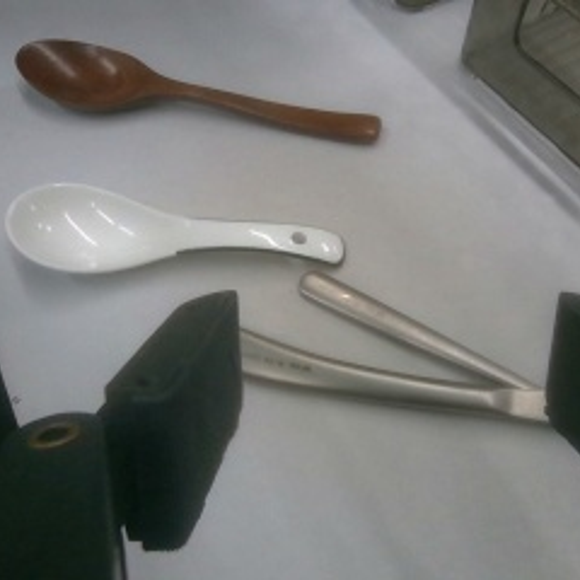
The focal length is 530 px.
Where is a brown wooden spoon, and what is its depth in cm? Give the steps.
Position in the image: (85, 76)
Endpoints: (17, 63), (375, 135)
Apparent size = sqrt((375 - 17)^2 + (135 - 63)^2) = 365 px
Real size: about 17.8 cm
Distance = focal length * real size / apparent size = 530 * 17.8 / 365 = 25.8 cm
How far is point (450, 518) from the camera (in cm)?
18.1
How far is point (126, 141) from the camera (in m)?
0.256
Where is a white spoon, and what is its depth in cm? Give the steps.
Position in the image: (83, 230)
Endpoints: (8, 228), (315, 228)
Apparent size = 315 - 8 = 307 px
Real size: about 12.0 cm
Distance = focal length * real size / apparent size = 530 * 12.0 / 307 = 20.7 cm
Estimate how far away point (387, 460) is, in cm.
18.9
